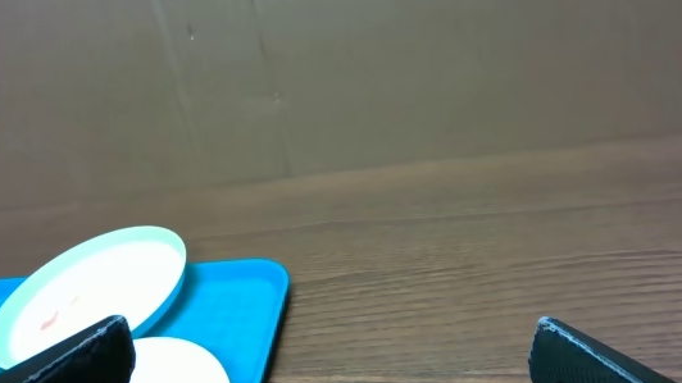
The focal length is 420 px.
Find a white plate. Give the pixel, then the depth in inches.
Answer: (180, 378), 12.2 inches
Along the viewing direction, how far away is the tray seen at (250, 310) in inches? Just the number.
Answer: 15.1
How far away from the viewer does the spot at pixel (273, 92) sit in inches? Just the number.
Answer: 23.6
So how far away from us is the cardboard wall seen at (436, 60) in this picture in inches? Just the number.
Answer: 22.0
What's the camera's distance to the spot at pixel (174, 68) in inches? Just the number.
Answer: 23.5
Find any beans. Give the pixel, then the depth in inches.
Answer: No beans in this image.
